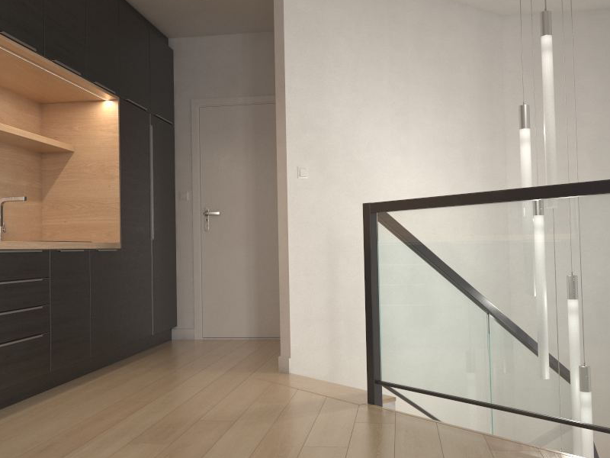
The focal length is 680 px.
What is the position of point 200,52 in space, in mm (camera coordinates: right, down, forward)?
(-940, -1582, 6042)

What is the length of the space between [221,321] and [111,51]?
2.47m

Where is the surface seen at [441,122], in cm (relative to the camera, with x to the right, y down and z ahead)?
(104, -82, 518)

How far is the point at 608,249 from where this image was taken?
2414 millimetres

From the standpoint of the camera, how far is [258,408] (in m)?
3.34

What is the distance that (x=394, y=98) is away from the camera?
4.89 meters

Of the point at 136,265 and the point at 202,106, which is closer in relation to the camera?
the point at 136,265

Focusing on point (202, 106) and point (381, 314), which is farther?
point (202, 106)

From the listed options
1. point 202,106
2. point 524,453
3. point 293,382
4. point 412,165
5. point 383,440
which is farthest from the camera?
point 202,106

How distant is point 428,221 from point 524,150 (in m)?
1.17

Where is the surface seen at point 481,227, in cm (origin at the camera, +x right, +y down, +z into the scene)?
(75, 0, 286)

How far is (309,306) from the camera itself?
4355mm

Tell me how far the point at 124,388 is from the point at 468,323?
6.72 ft

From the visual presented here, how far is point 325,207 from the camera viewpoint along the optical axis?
4.46 metres

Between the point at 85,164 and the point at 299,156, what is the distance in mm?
1633

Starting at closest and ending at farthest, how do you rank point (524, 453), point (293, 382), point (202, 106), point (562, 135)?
point (524, 453) < point (293, 382) < point (562, 135) < point (202, 106)

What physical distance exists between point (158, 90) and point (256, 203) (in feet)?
4.15

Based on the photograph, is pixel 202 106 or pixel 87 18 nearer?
pixel 87 18

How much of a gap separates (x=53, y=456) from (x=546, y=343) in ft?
6.40

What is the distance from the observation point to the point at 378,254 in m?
3.36

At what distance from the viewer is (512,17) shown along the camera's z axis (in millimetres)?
5673

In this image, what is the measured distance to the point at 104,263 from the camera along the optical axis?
15.0ft

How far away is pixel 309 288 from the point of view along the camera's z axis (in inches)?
172
